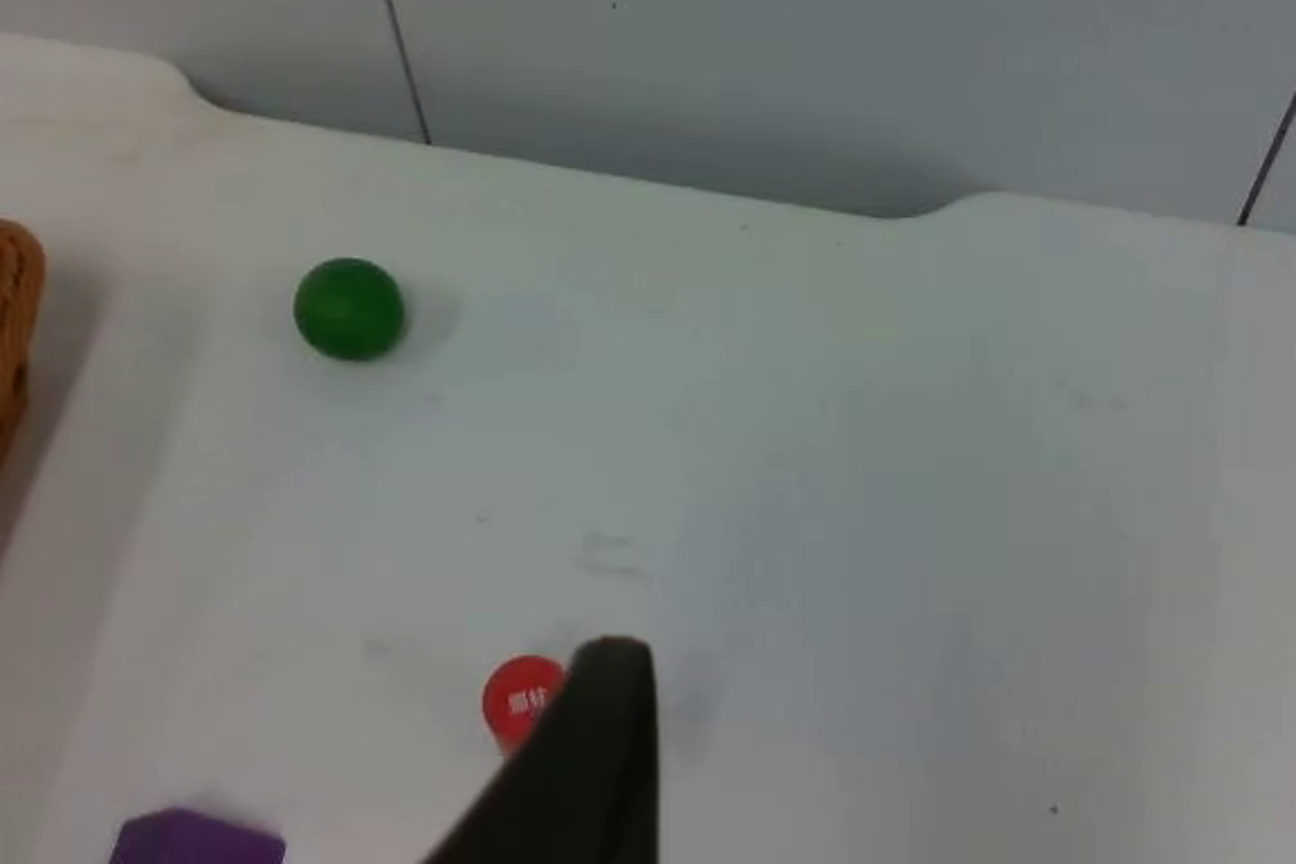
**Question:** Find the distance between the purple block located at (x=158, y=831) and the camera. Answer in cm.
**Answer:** 46.2

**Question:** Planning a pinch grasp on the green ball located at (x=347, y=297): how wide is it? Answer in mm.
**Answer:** 44

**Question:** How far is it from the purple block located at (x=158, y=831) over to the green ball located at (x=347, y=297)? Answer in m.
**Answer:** 0.218

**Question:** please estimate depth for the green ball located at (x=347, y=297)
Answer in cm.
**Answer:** 57.4

